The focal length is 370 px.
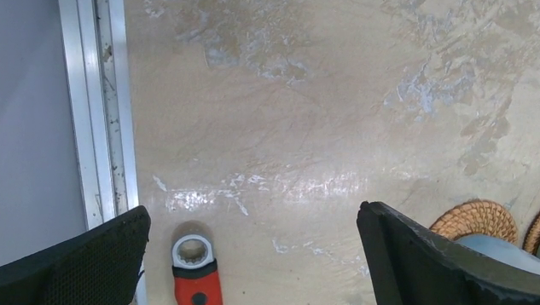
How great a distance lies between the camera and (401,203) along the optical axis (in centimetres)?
31.5

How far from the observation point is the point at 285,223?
0.979 ft

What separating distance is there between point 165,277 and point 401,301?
0.749 ft

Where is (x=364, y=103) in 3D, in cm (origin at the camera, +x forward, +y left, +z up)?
(27.9, -7.3, 3.8)

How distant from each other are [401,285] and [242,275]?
219 mm

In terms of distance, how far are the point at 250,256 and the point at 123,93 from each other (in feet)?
0.523

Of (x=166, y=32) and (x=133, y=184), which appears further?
(x=133, y=184)

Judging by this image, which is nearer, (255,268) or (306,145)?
(306,145)

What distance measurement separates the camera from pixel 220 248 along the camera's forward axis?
0.294 meters

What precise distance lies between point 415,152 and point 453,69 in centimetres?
7.3

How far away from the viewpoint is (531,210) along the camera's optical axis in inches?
13.74

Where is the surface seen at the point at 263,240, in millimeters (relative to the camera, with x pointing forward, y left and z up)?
(299, 5, -72)

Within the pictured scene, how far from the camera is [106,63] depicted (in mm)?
251

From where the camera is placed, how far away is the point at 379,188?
1.002 ft

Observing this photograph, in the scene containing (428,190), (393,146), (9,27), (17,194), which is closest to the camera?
(9,27)

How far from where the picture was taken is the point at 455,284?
7.5 cm

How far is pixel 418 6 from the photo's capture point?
0.865 ft

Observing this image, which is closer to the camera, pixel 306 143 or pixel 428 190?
pixel 306 143

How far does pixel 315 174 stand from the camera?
290mm

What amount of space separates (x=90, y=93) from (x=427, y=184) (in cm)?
27.6

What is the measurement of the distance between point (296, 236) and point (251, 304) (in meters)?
0.073

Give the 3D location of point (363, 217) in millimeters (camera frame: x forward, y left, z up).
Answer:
(145, -37, -26)

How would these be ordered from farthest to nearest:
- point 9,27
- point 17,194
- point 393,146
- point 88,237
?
point 393,146, point 17,194, point 9,27, point 88,237
